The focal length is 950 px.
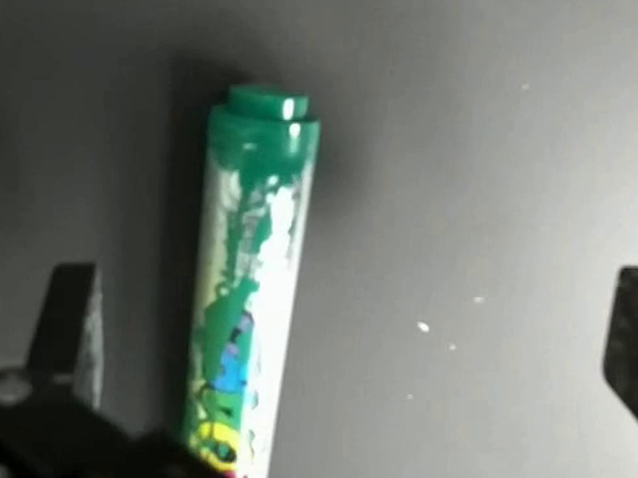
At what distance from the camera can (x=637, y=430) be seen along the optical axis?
0.227 m

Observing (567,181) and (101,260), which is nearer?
(101,260)

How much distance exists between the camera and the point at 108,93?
0.560 ft

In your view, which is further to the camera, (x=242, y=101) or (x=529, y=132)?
(x=529, y=132)

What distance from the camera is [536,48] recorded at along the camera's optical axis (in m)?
0.191

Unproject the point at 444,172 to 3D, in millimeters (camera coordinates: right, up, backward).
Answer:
(24, 13, -194)

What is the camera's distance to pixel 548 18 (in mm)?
190

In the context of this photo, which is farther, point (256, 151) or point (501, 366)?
point (501, 366)

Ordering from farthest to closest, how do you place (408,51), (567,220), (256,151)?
(567,220), (408,51), (256,151)

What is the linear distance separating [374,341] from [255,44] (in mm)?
67

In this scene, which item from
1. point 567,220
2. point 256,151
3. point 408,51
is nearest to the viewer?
point 256,151

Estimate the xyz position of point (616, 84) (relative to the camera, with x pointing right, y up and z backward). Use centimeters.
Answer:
(5.8, 3.1, -19.9)

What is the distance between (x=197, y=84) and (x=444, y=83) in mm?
49

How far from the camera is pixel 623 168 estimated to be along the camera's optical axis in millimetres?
205

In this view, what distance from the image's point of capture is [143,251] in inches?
7.15

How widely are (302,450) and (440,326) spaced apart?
3.9 centimetres

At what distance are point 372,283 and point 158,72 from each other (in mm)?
62

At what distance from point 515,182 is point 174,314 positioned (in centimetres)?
7.4

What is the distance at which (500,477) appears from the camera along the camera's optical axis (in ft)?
0.724

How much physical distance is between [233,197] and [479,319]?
6.8 cm

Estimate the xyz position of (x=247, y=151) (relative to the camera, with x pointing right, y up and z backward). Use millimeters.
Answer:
(-12, 15, -162)

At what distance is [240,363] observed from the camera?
0.570ft

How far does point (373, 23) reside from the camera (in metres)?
0.181
